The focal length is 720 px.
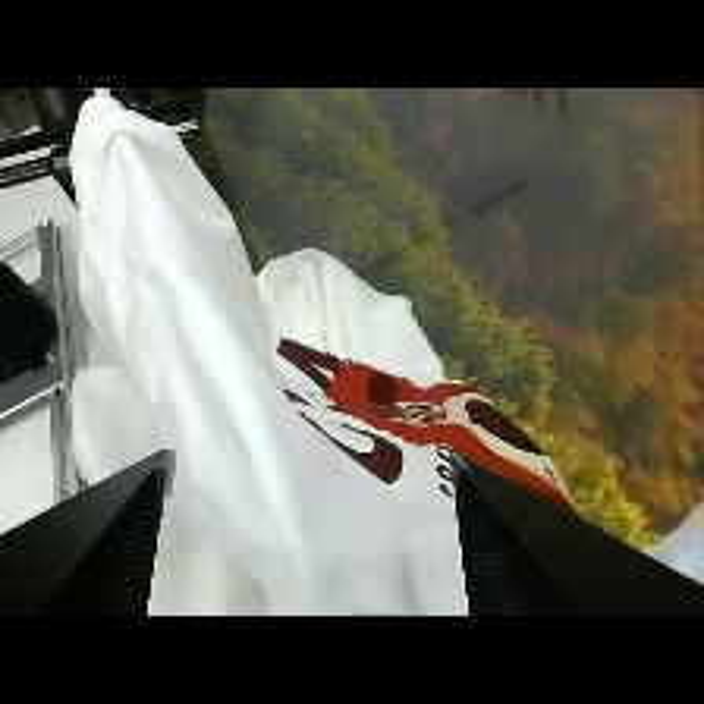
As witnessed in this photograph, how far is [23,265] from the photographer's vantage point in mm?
892

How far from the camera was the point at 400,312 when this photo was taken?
588 mm

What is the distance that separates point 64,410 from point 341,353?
0.293m

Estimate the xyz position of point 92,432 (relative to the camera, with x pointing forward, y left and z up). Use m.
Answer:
(0.619, 0.182, -0.036)

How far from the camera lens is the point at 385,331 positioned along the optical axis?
58.3 cm

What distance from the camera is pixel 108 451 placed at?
0.607 meters

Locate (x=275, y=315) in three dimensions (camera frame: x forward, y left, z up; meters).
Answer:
(0.621, 0.026, 0.064)

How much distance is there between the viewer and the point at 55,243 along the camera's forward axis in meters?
0.895

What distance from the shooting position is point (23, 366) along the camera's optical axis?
742mm

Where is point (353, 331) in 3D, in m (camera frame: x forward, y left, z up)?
(0.590, -0.040, 0.048)

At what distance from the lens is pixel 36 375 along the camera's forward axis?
73.4 cm

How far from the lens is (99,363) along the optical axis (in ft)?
2.359

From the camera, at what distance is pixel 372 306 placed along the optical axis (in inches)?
23.75
